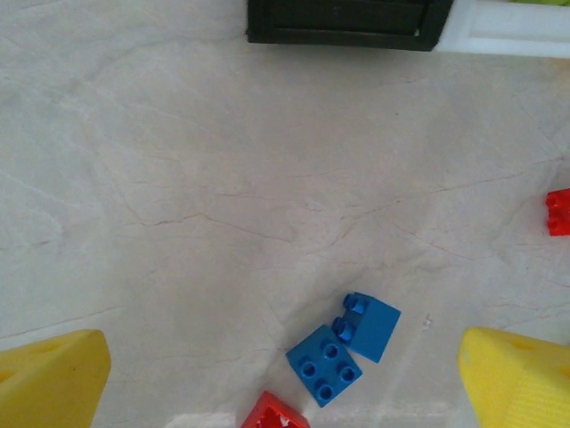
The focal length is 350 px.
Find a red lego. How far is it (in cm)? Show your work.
Position in the image: (557, 200)
Endpoints: (557, 191), (557, 235)
Apparent size = 235 - 191 = 44 px
Physical size ≈ 3.1 cm
Depth = focal length * physical size / apparent size = 350 * 3.1 / 44 = 24.7 cm
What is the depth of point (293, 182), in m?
0.23
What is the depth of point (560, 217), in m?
0.24
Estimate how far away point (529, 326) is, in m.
0.24
